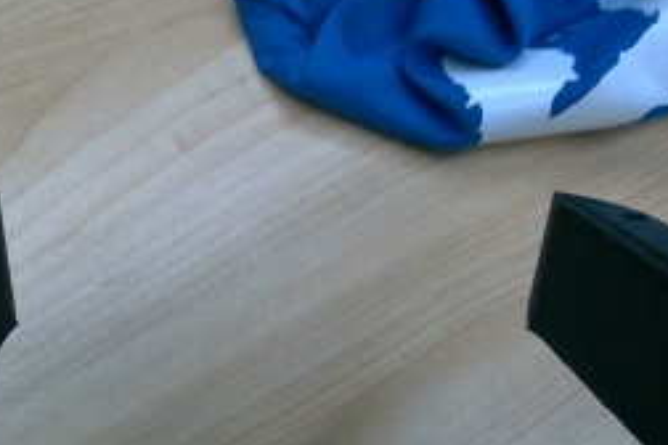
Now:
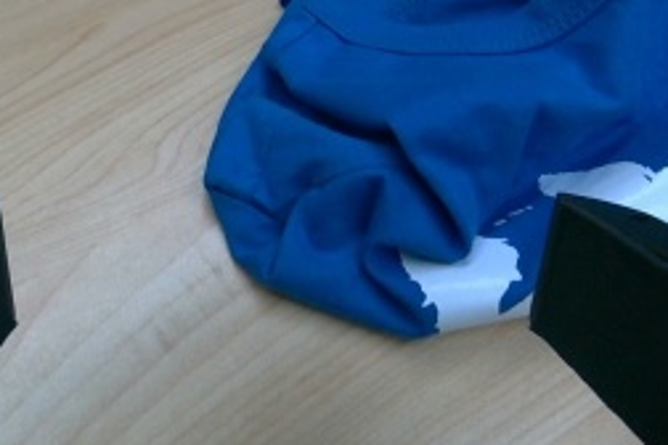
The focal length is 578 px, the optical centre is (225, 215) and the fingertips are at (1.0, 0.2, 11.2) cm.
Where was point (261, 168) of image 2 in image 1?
out of view
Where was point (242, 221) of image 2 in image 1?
[271, 31]
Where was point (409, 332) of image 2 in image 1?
[449, 141]
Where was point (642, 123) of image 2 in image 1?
out of view
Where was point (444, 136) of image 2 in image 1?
out of view
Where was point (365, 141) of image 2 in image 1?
out of view
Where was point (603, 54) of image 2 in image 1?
out of view
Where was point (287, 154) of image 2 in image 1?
out of view
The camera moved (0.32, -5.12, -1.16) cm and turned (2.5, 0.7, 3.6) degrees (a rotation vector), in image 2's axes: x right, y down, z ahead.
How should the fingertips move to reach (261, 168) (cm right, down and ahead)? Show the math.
Same point in image 1: out of view, so can't triangulate
Depth ≈ 18.8 cm
Right of the camera = (x − centre x) × depth / focal length = (261 − 225) × 18.8 / 578 = 1.2 cm
Down from the camera = (y − centre y) × depth / focal length = (168 − 215) × 18.8 / 578 = -1.5 cm
From the fingertips = (right, down, depth) − fingertips = (1.2, -1.5, 18.8) − (1.0, 0.2, 11.2) = (0.2, -1.7, 7.6) cm
Would closing now pinch that exact spot? no
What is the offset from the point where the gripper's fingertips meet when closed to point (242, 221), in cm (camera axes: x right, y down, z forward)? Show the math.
Same point in image 1: (271, 31)
Lens distortion: small
Without the rotation = (271, 31) rotated by (-2.5, -0.7, -3.6) degrees = (253, 56)
Shift in y = 56 − 221 = -165 px
Pixels from centre = 56 − 215 = -159 px
Depth = (focal length × move down − pixels from centre × move ahead) / shift = (578 × (-5.12) − (-159) × (-1.16)) / (-165) = (-2959.36 − 184.44) / (-165) = -3143.8 / (-165) = 19.1 cm
Right of the camera = (x − centre x) × depth / focal length = (242 − 225) × 19.1 / 578 = 0.6 cm
Down from the camera = (y − centre y) × depth / focal length = (221 − 215) × 19.1 / 578 = 0.2 cm
From the fingertips = (right, down, depth) − fingertips = (0.6, 0.2, 19.1) − (1.0, 0.2, 11.2) = (-0.4, 0.0, 7.9) cm
Would closing now pinch that exact spot? no
